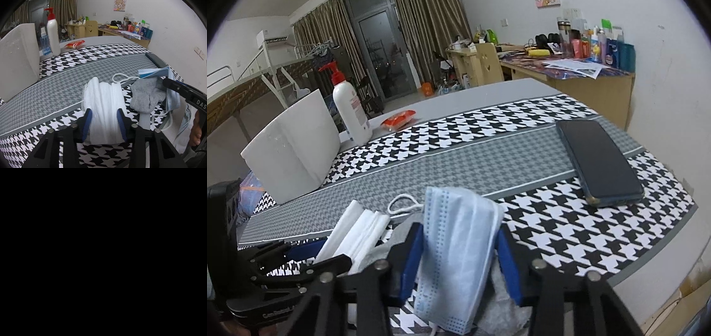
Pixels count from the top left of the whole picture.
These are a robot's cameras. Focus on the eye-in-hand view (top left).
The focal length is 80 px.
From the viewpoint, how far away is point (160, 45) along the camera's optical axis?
732mm

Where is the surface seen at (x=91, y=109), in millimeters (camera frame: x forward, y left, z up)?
(119, 19, -30)

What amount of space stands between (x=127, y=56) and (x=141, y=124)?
0.814ft

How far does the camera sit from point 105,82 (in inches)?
5.79

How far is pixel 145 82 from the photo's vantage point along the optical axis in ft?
0.506

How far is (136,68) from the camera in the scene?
0.226 m

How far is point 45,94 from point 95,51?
0.747 feet

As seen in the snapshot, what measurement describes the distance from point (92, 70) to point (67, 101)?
0.104m

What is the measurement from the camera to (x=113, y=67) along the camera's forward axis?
214 mm

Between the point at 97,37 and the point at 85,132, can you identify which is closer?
the point at 85,132

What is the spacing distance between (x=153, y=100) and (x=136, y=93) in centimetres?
3.6

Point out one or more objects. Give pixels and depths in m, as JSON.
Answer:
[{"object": "white mask", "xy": [103, 103], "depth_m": 0.124}, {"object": "grey cloth", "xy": [146, 95], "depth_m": 0.139}]

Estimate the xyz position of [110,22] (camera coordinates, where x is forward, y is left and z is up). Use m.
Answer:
(1.164, -0.133, 1.370)

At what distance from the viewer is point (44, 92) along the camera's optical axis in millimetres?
142

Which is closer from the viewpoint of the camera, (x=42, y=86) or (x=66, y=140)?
(x=66, y=140)

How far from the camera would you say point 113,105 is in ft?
0.408

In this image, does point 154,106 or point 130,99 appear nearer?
point 154,106
